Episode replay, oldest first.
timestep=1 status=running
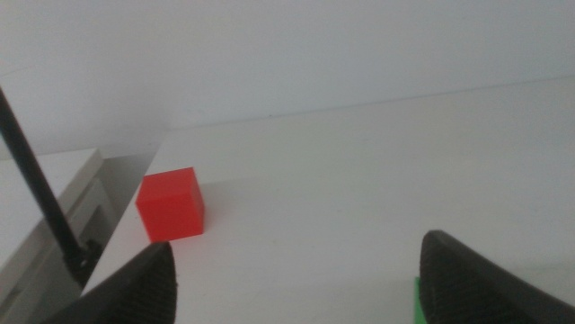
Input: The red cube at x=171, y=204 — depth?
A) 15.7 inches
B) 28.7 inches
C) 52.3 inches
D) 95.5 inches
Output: A) 15.7 inches
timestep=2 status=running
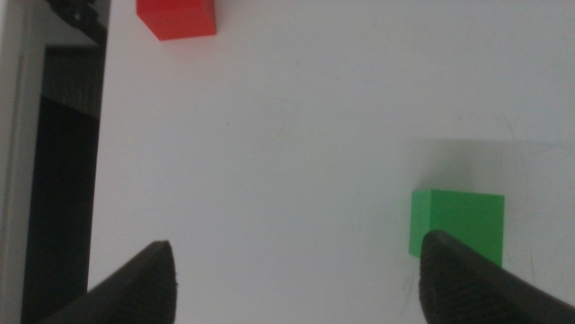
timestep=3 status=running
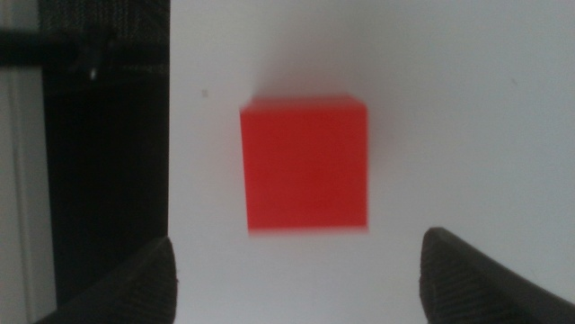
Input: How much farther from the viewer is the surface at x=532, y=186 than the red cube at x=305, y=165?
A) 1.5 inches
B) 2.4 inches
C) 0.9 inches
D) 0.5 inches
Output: B) 2.4 inches
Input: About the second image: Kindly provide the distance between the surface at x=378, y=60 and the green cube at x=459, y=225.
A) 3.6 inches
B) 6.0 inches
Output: B) 6.0 inches
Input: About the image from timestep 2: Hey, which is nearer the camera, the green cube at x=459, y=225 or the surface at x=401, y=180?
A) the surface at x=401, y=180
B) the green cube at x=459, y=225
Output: B) the green cube at x=459, y=225
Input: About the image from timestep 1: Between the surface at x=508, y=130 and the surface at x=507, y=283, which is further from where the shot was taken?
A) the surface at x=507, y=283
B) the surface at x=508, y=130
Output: B) the surface at x=508, y=130
